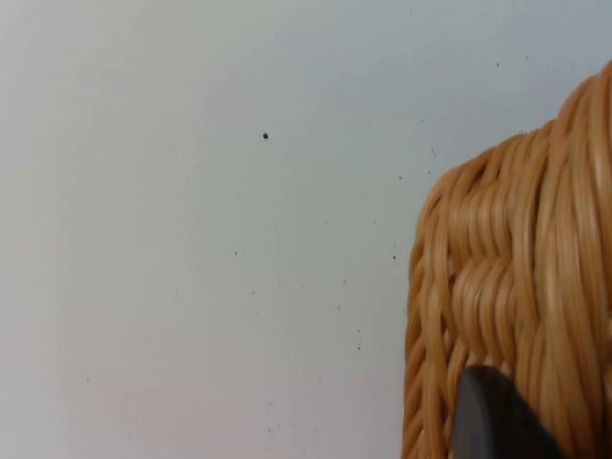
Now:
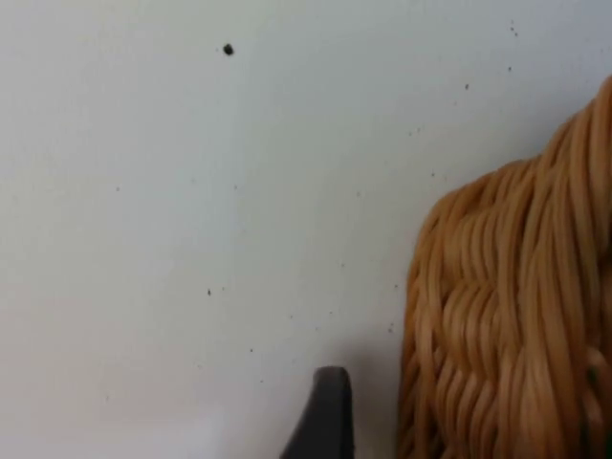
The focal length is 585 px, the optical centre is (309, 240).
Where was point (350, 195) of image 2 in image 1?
[321, 221]
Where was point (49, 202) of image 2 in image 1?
[169, 189]
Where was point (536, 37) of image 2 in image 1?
[449, 159]
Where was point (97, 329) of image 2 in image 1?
[178, 255]
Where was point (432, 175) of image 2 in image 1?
[373, 222]
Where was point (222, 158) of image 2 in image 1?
[254, 186]
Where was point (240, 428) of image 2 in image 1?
[240, 332]
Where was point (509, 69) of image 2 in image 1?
[428, 173]
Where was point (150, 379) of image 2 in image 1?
[198, 289]
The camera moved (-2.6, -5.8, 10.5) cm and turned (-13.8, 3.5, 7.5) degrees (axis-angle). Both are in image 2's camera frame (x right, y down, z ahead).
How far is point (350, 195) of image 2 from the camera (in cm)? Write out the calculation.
Match in image 1: (321, 221)
Lens distortion: small
With the camera's turn undone = (321, 221) rotated by (13.8, -3.5, -7.5) degrees = (273, 77)
Shift in y = 77 − 195 = -118 px
Pixels from centre = 77 − 240 = -163 px
Depth = (focal length × move down − pixels from centre × move ahead) ÷ shift = (585 × (-5.8) − (-163) × 10.5) ÷ (-118) = (-3393 − (-1711.5)) ÷ (-118) = -1681.5 ÷ (-118) = 14.2 cm
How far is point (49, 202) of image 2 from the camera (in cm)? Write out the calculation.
Match in image 1: (169, 189)
Lens distortion: small
With the camera's turn undone = (169, 189) rotated by (13.8, -3.5, -7.5) degrees = (107, 62)
Shift in y = 62 − 202 = -140 px
Pixels from centre = 62 − 240 = -178 px
Depth = (focal length × move down − pixels from centre × move ahead) ÷ shift = (585 × (-5.8) − (-178) × 10.5) ÷ (-140) = (-3393 − (-1869)) ÷ (-140) = -1524 ÷ (-140) = 10.9 cm
